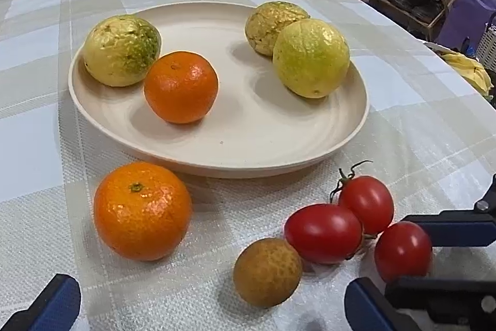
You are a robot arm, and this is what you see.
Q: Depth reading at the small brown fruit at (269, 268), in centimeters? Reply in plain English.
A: Close to 11.1 centimeters.
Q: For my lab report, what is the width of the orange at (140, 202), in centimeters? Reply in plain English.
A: It's about 3.8 centimeters across.
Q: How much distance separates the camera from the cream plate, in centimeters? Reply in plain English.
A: It's about 18.6 centimeters away.
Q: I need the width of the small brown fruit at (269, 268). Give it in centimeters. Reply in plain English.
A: Roughly 2.7 centimeters.
